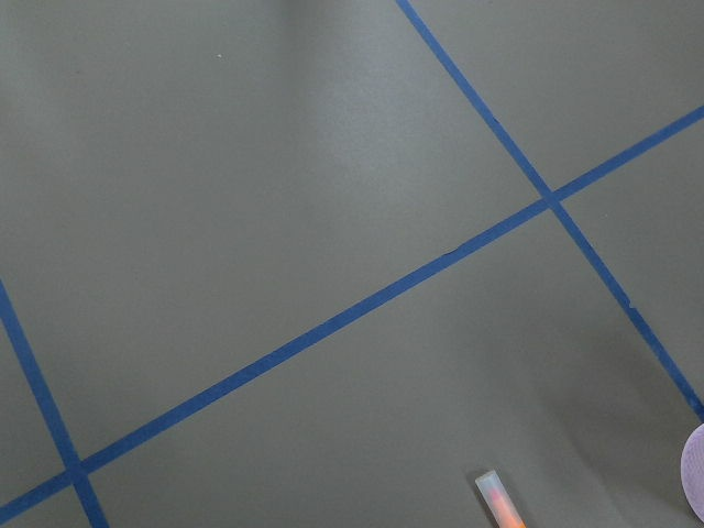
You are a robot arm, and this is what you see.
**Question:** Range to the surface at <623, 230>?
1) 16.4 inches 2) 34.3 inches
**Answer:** 1

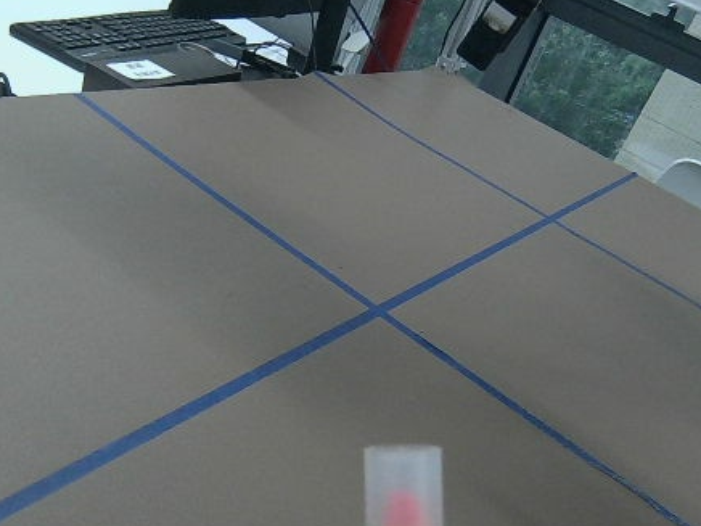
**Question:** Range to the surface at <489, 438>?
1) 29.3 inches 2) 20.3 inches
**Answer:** 2

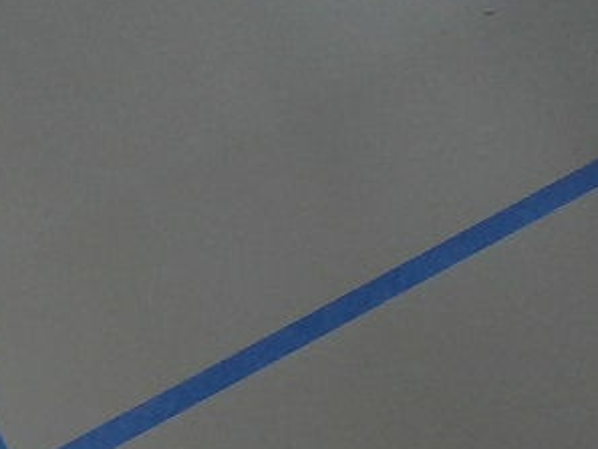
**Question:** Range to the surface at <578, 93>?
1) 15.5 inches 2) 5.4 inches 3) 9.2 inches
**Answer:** 1

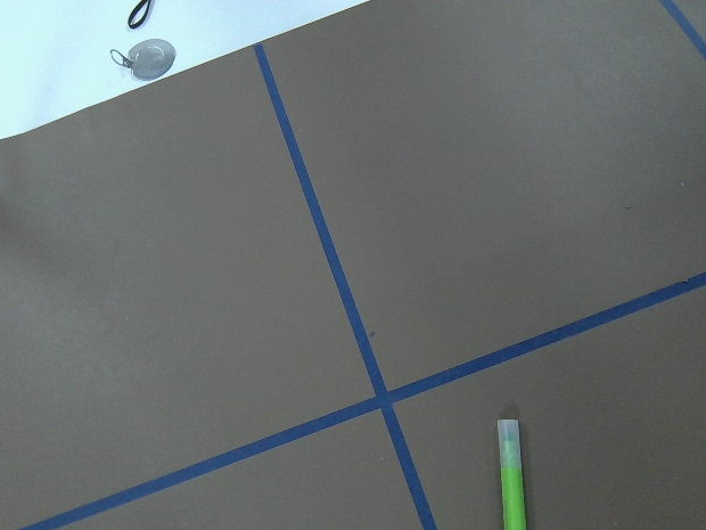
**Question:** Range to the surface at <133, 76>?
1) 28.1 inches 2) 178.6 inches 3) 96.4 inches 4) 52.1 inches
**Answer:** 1

